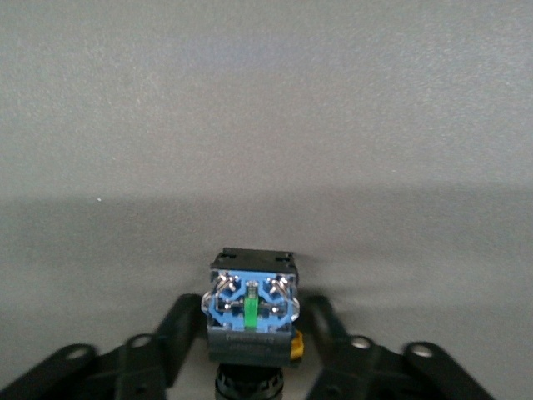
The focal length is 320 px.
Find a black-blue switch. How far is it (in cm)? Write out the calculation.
Position in the image: (251, 309)
Endpoints: (247, 364), (254, 249)
Size in the image = sqrt((254 - 247)^2 + (364 - 249)^2) = 115 px
Actual size ≈ 4.6 cm
Depth = focal length * actual size / size in the image = 320 * 4.6 / 115 = 12.8 cm
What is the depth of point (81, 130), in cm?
14.2
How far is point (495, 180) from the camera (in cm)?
14.0
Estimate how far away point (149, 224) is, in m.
0.147
